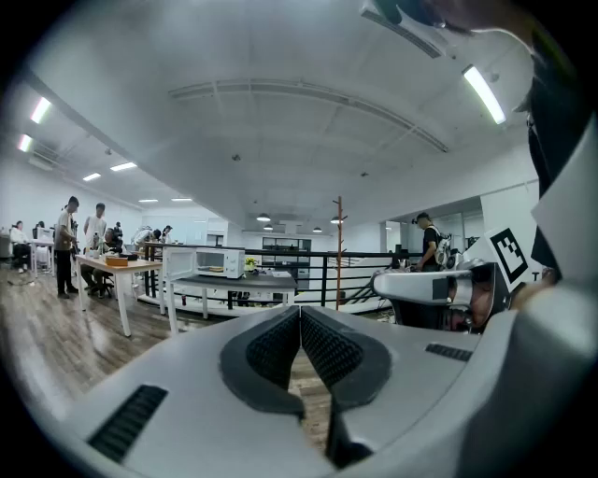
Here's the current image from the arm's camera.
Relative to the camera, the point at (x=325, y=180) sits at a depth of 432.1 centimetres.
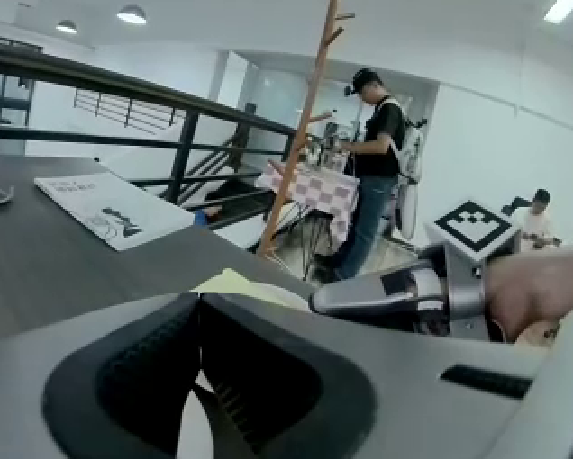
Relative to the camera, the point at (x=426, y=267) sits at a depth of 24.9 centimetres.
